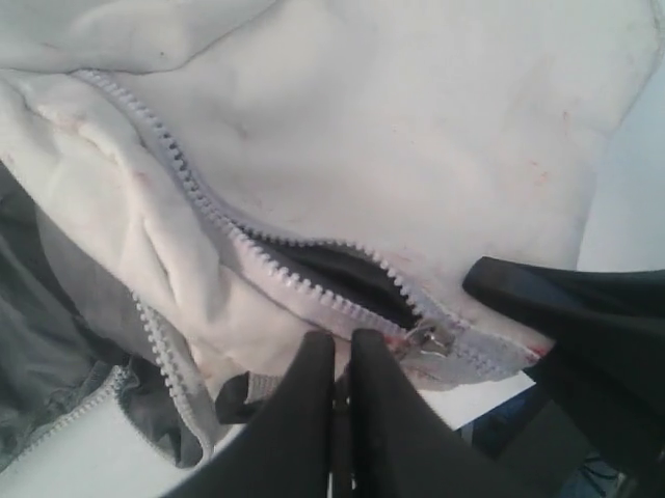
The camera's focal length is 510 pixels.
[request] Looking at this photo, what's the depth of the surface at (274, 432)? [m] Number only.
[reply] 0.075
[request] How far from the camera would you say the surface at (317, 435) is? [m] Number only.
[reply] 0.075
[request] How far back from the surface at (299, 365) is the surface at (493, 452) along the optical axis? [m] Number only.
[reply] 0.424
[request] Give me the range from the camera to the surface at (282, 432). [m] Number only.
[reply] 0.075
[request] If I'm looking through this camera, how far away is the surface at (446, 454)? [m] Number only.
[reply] 0.069
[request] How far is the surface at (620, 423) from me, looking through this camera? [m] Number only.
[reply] 0.178
